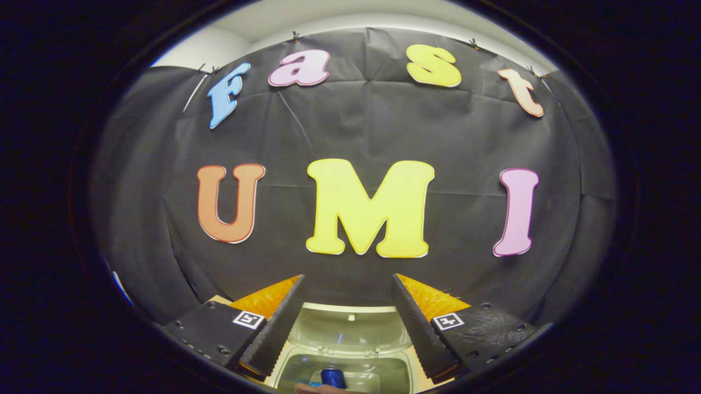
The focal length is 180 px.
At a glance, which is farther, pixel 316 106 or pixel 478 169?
pixel 316 106

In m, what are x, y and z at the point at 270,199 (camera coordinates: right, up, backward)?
(-0.240, 0.011, -0.474)

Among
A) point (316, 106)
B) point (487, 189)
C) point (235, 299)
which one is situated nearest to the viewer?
point (487, 189)

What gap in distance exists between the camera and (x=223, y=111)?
0.445 m

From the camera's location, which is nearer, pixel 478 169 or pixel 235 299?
pixel 478 169

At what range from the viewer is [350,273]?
0.476 meters

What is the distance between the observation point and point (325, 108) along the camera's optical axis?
441mm

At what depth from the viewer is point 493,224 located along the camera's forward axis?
0.374 meters

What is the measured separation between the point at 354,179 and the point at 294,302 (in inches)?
15.11

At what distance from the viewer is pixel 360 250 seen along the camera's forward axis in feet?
1.527

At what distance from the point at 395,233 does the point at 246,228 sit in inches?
17.66

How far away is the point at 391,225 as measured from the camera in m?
0.449

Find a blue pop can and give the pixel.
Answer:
[333,378]

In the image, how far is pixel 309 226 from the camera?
47.5cm

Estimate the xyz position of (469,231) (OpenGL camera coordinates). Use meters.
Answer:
(0.324, -0.092, -0.401)

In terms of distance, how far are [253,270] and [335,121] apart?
1.937ft

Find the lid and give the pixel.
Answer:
(350, 331)

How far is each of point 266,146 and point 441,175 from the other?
20.20 inches

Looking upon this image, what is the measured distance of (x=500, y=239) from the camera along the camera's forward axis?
36.5cm
